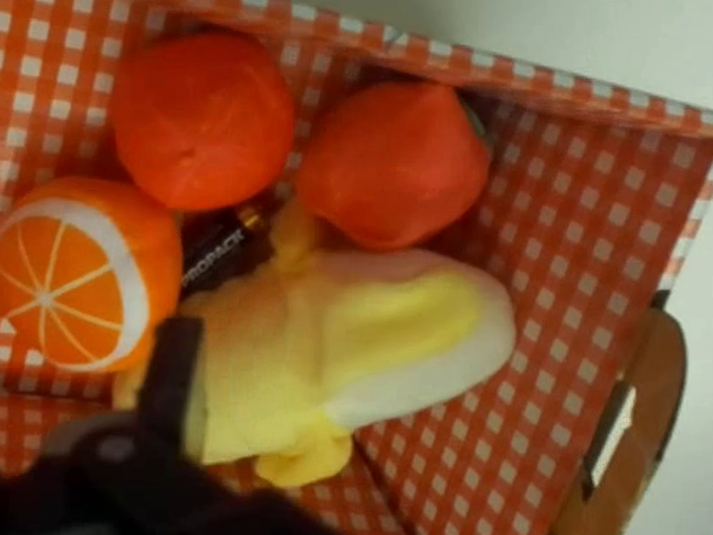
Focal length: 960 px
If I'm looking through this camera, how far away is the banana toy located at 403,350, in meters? Looks like 0.257 m.
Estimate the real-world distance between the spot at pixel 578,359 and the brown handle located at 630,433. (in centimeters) Best guess: 2.8 cm.
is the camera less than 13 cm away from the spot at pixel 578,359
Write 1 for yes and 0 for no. 0
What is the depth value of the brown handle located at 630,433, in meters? That's 0.251 m.
